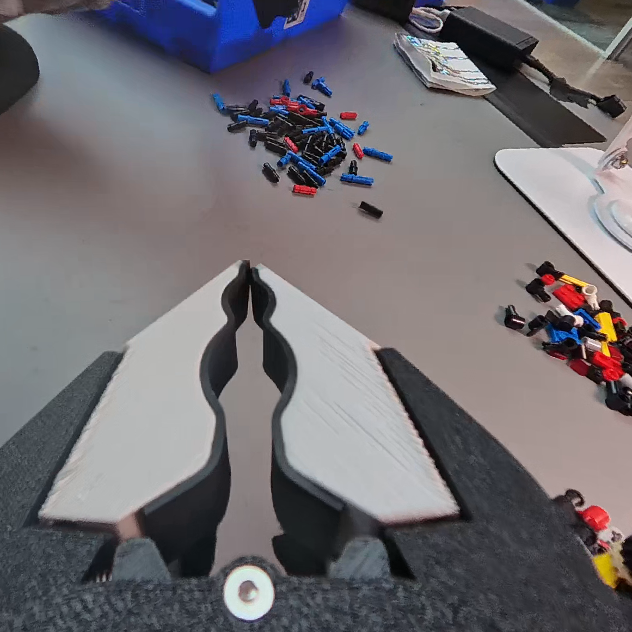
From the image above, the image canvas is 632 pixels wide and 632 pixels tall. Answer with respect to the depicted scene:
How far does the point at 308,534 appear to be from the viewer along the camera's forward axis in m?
0.07

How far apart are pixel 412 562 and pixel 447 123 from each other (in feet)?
1.43

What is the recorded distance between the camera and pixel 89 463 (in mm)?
67

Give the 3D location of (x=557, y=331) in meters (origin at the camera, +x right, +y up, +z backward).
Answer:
(0.139, -0.009, -0.286)

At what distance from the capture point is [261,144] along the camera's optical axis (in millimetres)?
316

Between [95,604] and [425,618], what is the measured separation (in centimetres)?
3.8

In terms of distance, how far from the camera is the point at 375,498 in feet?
0.23

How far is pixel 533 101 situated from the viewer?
0.53 meters

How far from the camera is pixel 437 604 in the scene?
0.177 feet

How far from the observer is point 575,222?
37.7 centimetres

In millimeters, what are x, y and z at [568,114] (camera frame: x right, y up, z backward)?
(274, 227, -536)

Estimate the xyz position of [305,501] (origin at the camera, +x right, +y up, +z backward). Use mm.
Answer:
(-2, -30, -71)

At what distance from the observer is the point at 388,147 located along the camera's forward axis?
0.37m

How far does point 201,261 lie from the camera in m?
0.23
